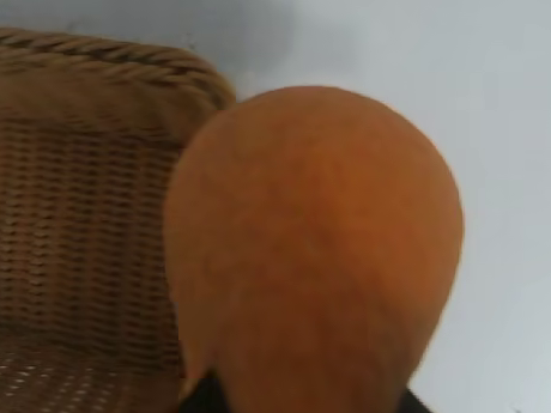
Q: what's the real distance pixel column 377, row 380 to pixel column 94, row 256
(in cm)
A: Approximately 26.2 cm.
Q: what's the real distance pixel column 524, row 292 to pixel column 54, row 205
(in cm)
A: Approximately 24.4 cm.
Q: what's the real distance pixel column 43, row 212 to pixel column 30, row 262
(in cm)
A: Approximately 2.8 cm.
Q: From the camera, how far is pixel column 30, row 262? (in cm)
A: About 33.6 cm from the camera.
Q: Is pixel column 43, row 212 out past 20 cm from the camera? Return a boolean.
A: True
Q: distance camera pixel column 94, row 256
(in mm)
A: The camera is 329 mm from pixel column 94, row 256.
